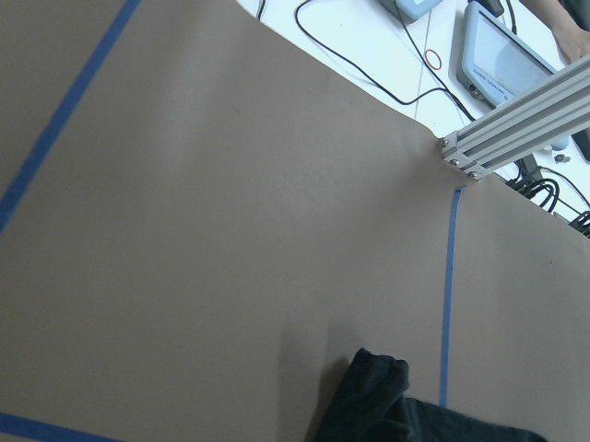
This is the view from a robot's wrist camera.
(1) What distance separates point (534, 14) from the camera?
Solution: Roughly 1.100 meters from the viewpoint.
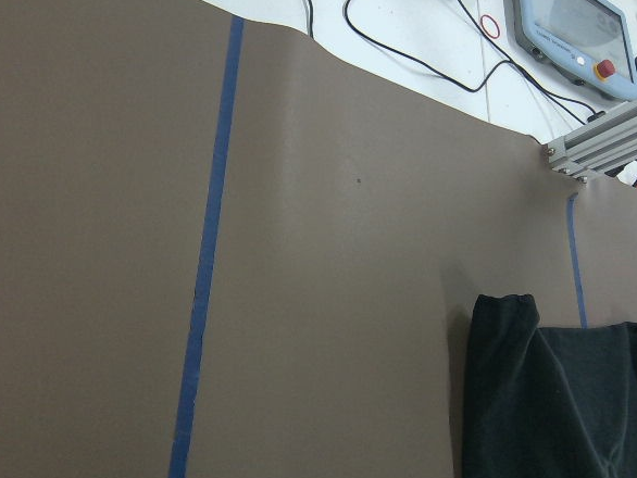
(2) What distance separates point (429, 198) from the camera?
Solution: Roughly 0.458 meters from the viewpoint.
